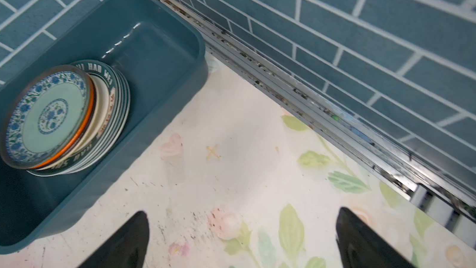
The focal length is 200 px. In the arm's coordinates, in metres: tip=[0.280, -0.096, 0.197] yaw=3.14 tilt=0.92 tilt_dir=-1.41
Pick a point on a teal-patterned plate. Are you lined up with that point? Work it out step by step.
Teal-patterned plate: pixel (47, 115)
Where the gripper would land, going straight down: (266, 209)
Offset right in the picture ~ -0.331 m
Offset up in the picture ~ 0.127 m
Picture right, in the arm's axes = (cos(yaw), sin(yaw)) = (cos(3.14), sin(3.14)) = (-1.000, 0.002)
Picture up, in the arm's axes = (-sin(yaw), cos(yaw)) = (-0.002, -1.000)
Move = offset right * picture right + offset up * picture up = -0.331 * (-1.000, 0.002) + 0.127 * (-0.002, -1.000) = (0.331, -0.128) m
Target = tip + move = (0.280, -0.096) + (0.331, -0.128) = (0.611, -0.224) m
Distance to move = sqrt(0.331**2 + (-0.128)**2) = 0.355 m
Lined up (within 0.02 m)? 0.355 >= 0.02, so no
